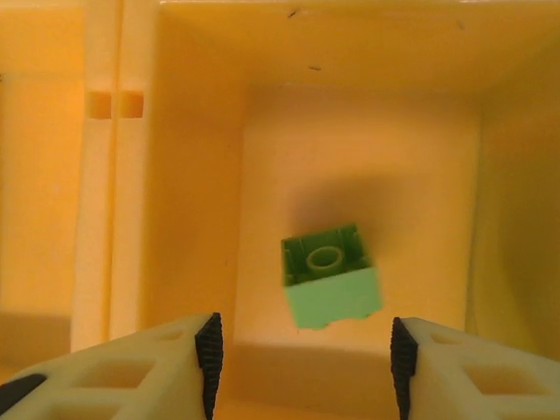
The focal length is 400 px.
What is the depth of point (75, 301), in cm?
10.4
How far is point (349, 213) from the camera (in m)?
0.166
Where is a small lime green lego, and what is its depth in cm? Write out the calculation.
Pixel: (329, 273)
Edge pixels: (320, 232), (339, 319)
Size in the image = √((339 − 320)² + (319 − 232)²) = 89 px
Actual size ≈ 3.2 cm
Distance from the camera = focal length × actual size ÷ size in the image = 400 × 3.2 ÷ 89 = 14.4 cm
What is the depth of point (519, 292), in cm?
11.2
